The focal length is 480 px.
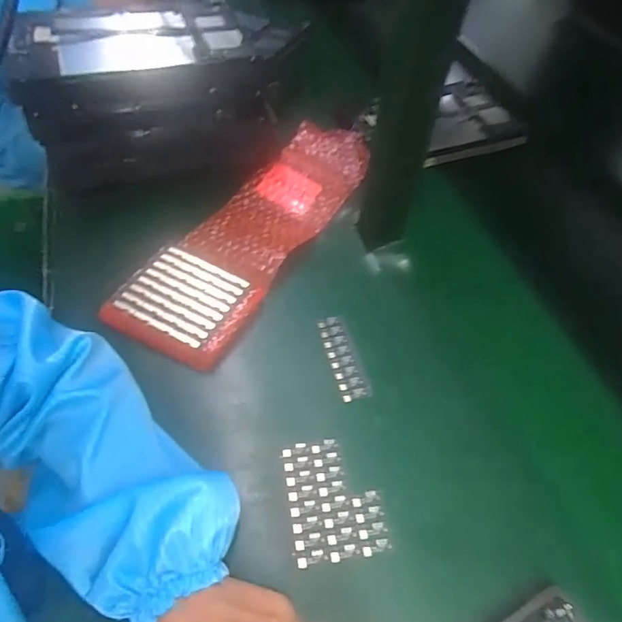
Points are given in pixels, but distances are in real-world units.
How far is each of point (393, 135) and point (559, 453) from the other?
1.454 feet

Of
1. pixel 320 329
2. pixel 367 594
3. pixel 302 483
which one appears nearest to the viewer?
pixel 367 594

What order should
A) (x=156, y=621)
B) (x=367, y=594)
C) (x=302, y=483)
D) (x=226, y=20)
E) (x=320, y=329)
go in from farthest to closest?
(x=226, y=20) → (x=320, y=329) → (x=302, y=483) → (x=367, y=594) → (x=156, y=621)

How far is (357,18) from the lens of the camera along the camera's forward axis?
1267mm

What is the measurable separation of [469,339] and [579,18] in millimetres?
952

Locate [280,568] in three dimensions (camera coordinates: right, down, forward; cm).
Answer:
(-2.3, 19.0, 35.3)

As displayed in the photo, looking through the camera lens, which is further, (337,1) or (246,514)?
(337,1)

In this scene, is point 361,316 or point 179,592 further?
point 361,316

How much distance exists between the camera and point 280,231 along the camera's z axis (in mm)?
554

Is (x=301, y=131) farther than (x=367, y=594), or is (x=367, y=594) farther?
(x=301, y=131)

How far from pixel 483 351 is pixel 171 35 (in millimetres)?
484

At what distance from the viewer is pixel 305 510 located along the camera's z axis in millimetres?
377

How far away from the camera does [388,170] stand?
0.62 m

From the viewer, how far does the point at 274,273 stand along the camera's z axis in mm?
514

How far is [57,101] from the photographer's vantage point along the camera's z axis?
471mm

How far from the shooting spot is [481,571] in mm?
351

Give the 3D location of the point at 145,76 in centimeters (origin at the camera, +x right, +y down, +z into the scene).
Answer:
(-17.0, -24.2, 49.2)

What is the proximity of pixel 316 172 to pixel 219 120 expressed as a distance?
0.14m

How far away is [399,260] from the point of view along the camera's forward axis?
1.765 feet

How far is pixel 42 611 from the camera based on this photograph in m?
0.33

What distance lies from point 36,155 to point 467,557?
3.432ft

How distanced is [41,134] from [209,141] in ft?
0.55

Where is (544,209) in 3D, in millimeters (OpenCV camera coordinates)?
(331, -145, 678)
